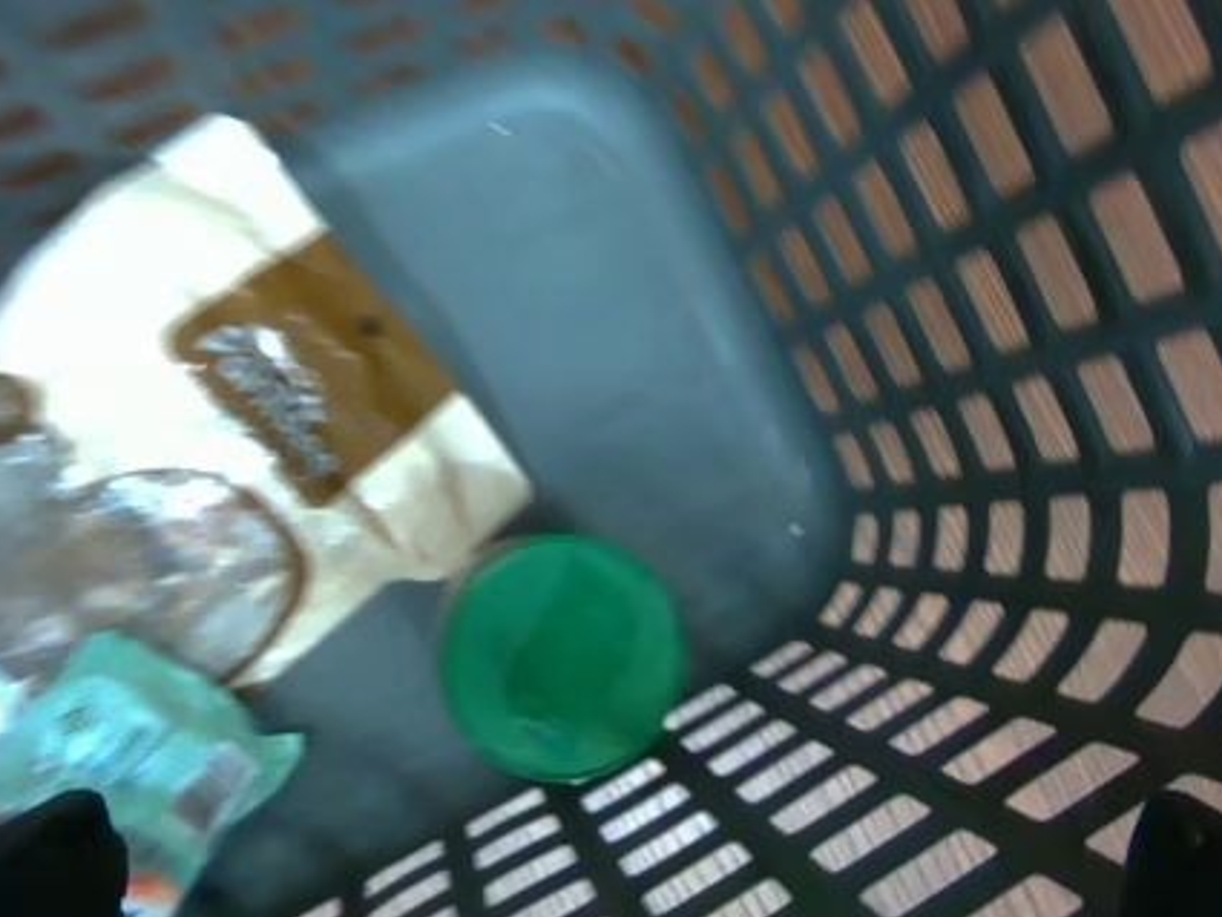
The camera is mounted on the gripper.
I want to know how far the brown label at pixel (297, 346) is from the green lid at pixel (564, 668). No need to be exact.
13 cm
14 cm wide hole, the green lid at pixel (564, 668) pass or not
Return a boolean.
True
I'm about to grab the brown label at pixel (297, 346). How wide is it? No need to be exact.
7 cm
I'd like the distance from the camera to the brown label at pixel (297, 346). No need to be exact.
29 cm
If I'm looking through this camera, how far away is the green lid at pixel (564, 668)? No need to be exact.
25 cm
